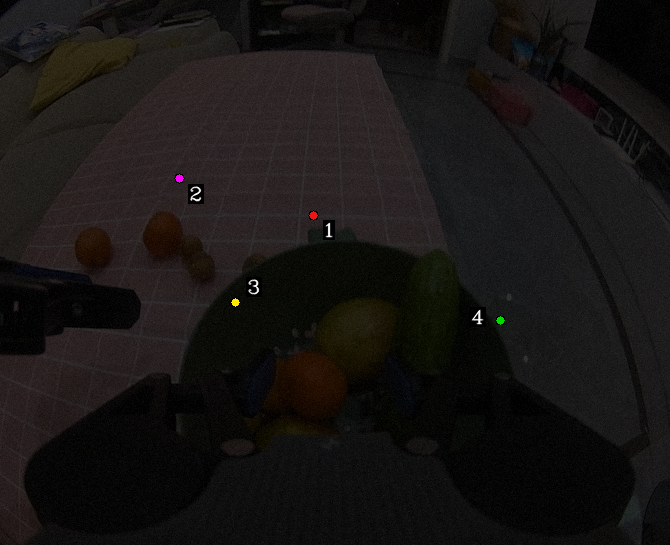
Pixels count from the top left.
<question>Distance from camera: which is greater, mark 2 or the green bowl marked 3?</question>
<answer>Mark 2.</answer>
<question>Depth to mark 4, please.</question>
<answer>0.75 meters.</answer>
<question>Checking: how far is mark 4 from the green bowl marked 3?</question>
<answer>0.76 meters.</answer>
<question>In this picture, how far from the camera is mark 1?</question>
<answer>0.34 meters.</answer>
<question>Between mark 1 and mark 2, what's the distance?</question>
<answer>0.20 meters.</answer>
